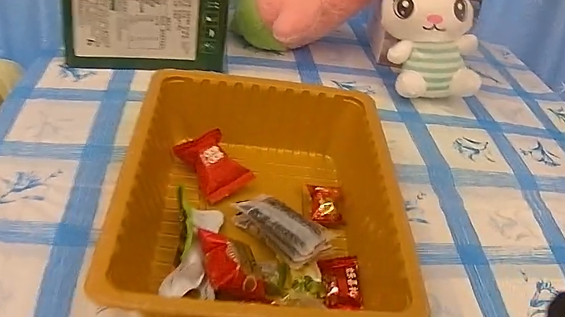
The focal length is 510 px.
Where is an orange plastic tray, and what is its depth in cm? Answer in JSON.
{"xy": [175, 95], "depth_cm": 48.1}
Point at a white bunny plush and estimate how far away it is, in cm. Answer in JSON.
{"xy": [428, 24], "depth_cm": 57.0}
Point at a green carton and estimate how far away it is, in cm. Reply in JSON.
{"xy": [146, 3], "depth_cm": 56.3}
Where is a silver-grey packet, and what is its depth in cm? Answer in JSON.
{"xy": [279, 228], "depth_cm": 39.1}
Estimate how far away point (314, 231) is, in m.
0.389
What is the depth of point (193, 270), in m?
0.359
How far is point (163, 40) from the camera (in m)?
0.594
